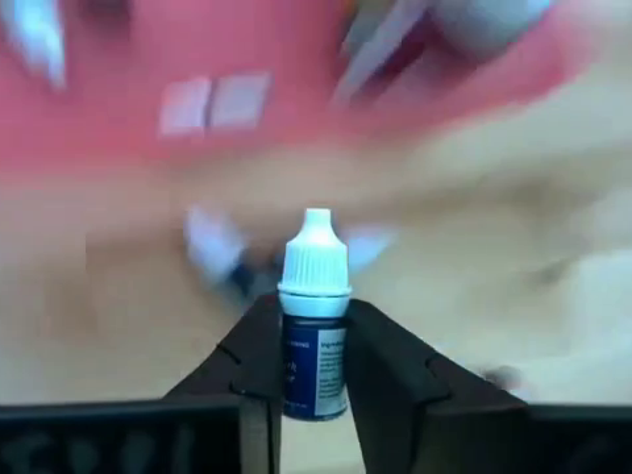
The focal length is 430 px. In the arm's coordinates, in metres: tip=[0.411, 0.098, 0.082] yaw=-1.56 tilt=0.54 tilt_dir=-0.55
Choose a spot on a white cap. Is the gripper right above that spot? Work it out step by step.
White cap: at (315, 289)
Going straight down, the gripper lands at: (255, 304)
Offset right in the picture ~ -0.009 m (measured parallel to the ground, though from here the point appears right of the landing spot)
Offset up in the picture ~ 0.007 m
Picture right, in the arm's axes = (cos(yaw), sin(yaw)) = (cos(-1.56), sin(-1.56)) = (0.011, -1.000)
Picture up, in the arm's axes = (-sin(yaw), cos(yaw)) = (1.000, 0.011)
Move = offset right * picture right + offset up * picture up = -0.009 * (0.011, -1.000) + 0.007 * (1.000, 0.011) = (0.007, 0.009) m
New position = tip + move = (0.411, 0.098) + (0.007, 0.009) = (0.418, 0.107) m
Length of the move = sqrt(0.007**2 + 0.009**2) = 0.011 m
Lined up (within 0.02 m)? 0.011 < 0.02, so yes
